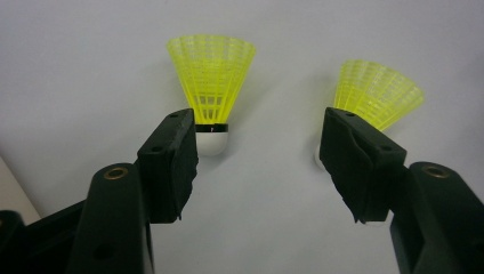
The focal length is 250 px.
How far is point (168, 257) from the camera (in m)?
0.180
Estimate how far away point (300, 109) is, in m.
0.216
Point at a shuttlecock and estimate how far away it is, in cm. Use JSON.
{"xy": [378, 94], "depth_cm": 17.1}
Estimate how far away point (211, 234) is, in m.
0.187
